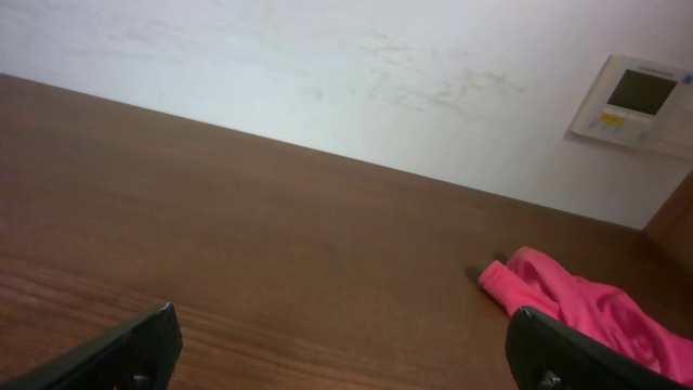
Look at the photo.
[request] how far sideways is the cloth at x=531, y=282 from the tool tip
[reply] Right: 20.6 centimetres.
[request] Is the gripper going to be short of the cloth even after moving 20 centimetres in the direction it points?
[reply] Yes.
